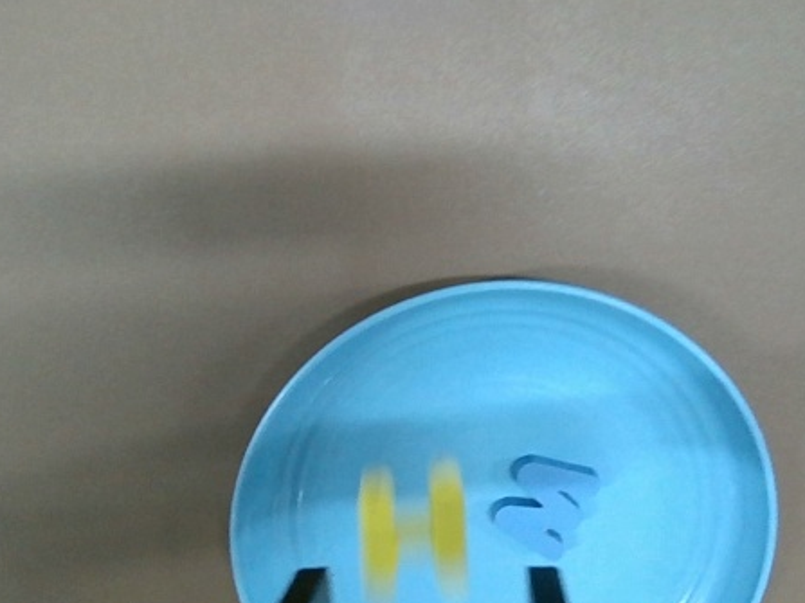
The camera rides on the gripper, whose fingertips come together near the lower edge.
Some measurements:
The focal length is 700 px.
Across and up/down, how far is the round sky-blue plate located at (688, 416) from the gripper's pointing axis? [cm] Right: 9.1 cm, then up: 2.2 cm
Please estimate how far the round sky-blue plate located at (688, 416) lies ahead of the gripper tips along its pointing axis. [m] 0.095 m
